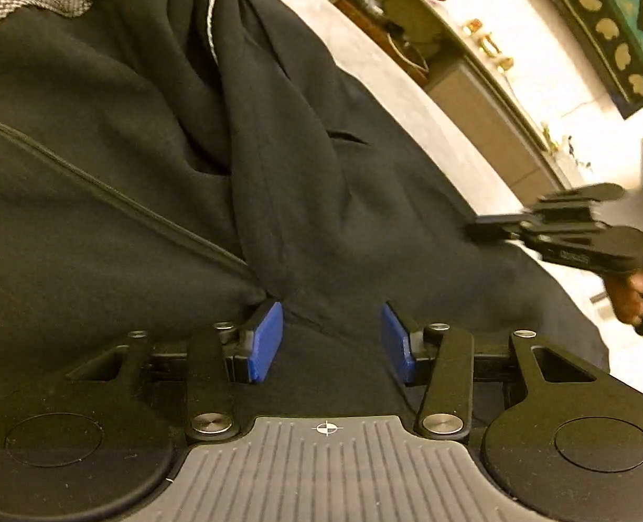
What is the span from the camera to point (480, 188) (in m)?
0.479

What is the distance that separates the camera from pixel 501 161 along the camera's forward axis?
150.8 centimetres

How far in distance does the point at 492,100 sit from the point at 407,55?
0.381 metres

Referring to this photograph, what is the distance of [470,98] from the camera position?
1.353 meters

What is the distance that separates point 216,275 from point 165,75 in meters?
0.106

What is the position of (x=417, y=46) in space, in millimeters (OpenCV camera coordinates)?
(411, -908, 1468)

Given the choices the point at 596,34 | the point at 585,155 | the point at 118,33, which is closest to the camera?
the point at 118,33

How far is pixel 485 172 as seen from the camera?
1.728 ft

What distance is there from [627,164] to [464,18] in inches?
48.98

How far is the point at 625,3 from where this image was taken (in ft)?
3.336

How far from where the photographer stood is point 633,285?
0.747ft

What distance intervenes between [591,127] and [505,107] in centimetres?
69.1

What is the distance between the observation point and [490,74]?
131.3 centimetres

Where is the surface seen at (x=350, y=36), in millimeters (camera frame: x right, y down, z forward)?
(34, -273, 427)

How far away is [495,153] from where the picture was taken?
1490 millimetres

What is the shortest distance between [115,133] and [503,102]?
5.132 feet

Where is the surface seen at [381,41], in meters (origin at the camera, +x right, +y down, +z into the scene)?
(0.225, -0.830, 1.321)

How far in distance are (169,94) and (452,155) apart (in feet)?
1.237

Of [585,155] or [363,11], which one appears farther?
[585,155]

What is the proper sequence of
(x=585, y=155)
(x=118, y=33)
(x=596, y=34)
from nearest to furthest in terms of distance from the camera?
(x=118, y=33) → (x=596, y=34) → (x=585, y=155)

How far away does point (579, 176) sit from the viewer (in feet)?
5.520

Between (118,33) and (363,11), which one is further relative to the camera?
(363,11)
